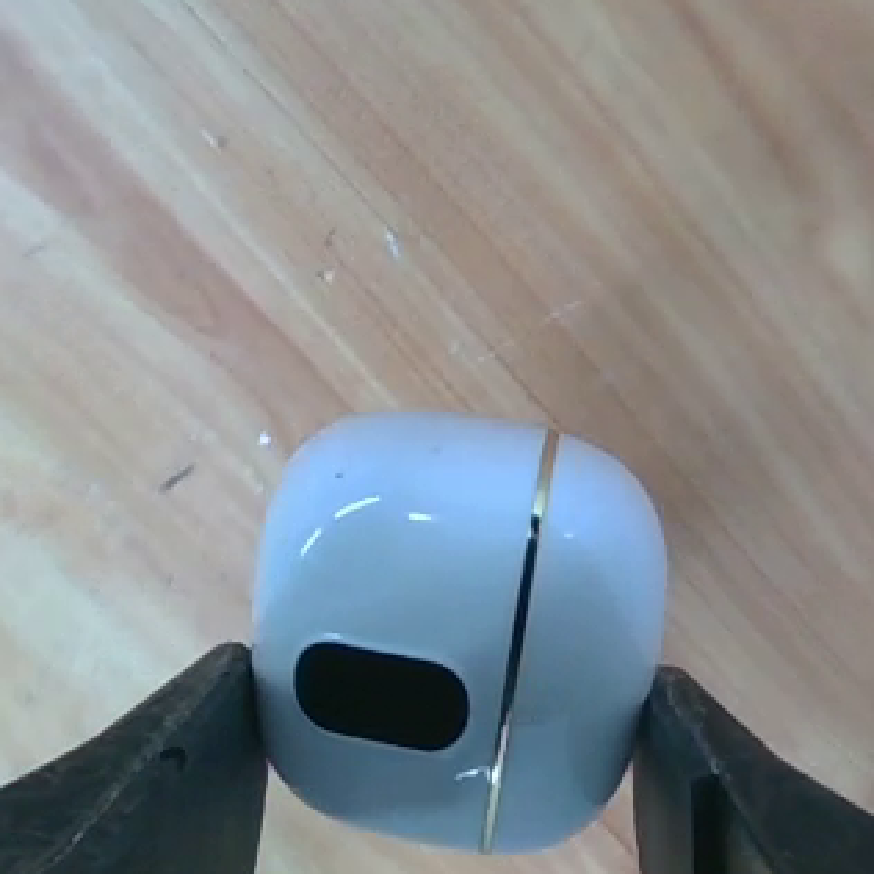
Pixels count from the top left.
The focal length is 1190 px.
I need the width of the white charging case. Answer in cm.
Approximately 4.3 centimeters
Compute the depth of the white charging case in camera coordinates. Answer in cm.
Approximately 11.7 centimeters
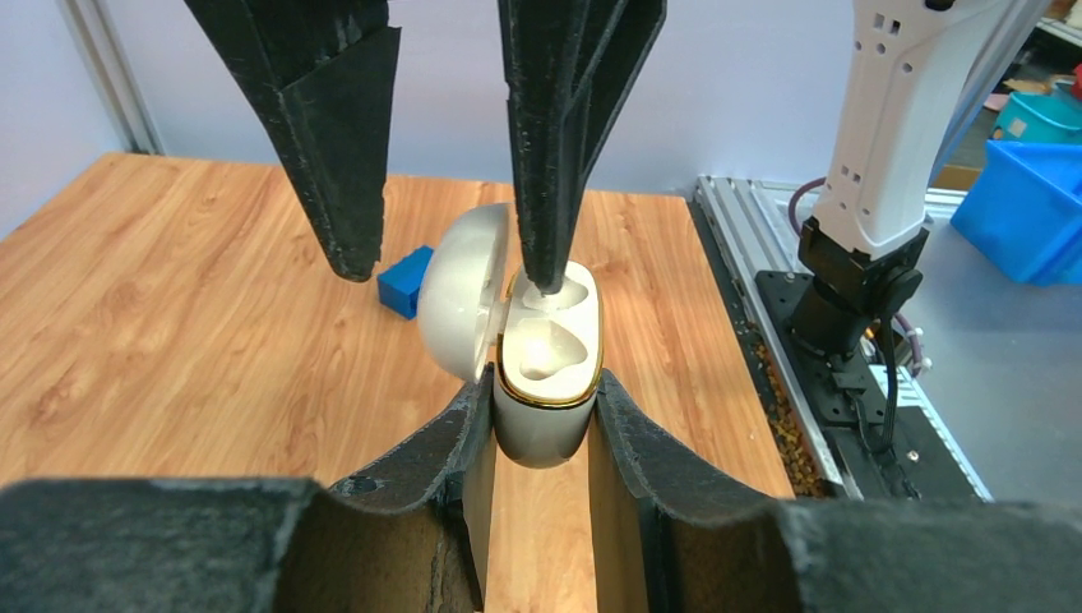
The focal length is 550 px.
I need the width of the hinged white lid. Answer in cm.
Approximately 1.7 centimeters
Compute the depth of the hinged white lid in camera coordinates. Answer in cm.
Approximately 11.2 centimeters
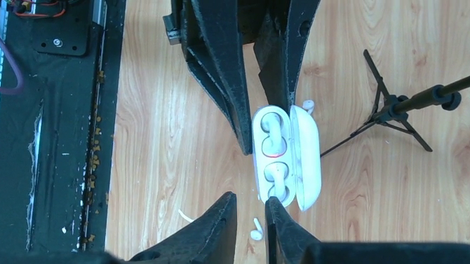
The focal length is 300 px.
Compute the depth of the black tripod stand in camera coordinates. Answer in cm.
Approximately 31.2 centimeters
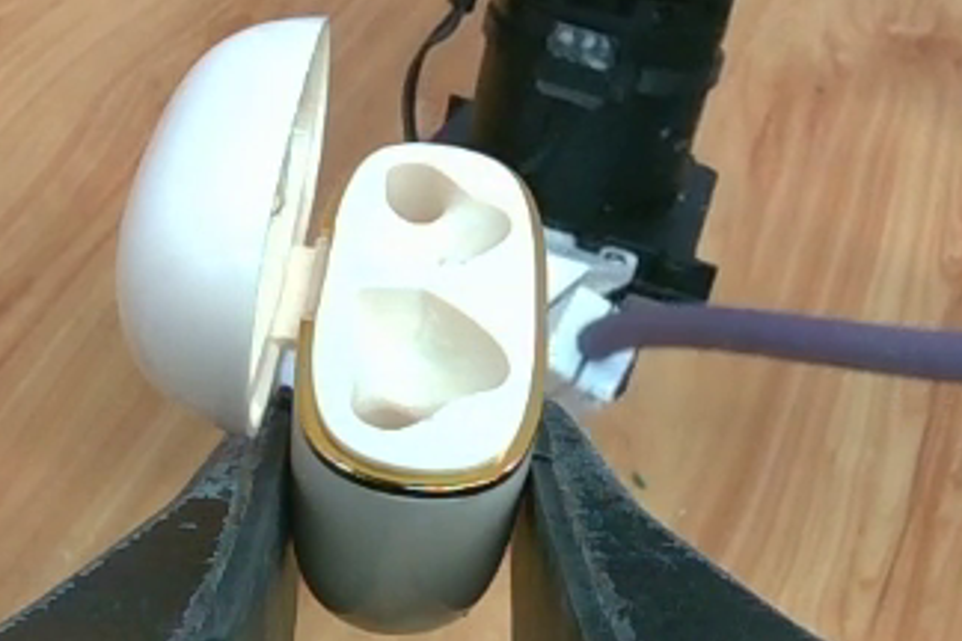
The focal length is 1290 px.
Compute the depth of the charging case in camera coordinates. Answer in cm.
Approximately 12.1 centimeters
